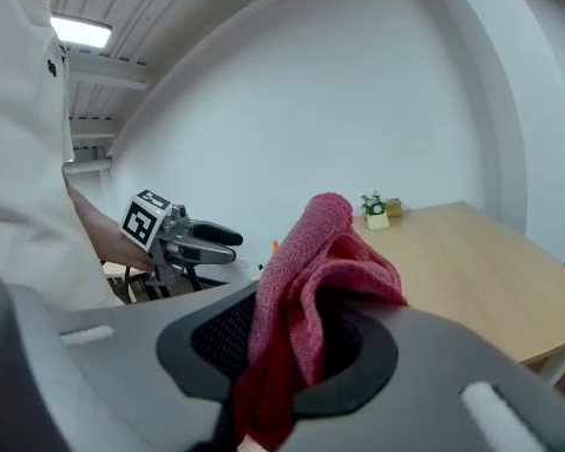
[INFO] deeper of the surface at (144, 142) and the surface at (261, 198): the surface at (144, 142)
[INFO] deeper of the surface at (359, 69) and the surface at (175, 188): the surface at (175, 188)
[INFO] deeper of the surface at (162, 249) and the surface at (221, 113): the surface at (221, 113)
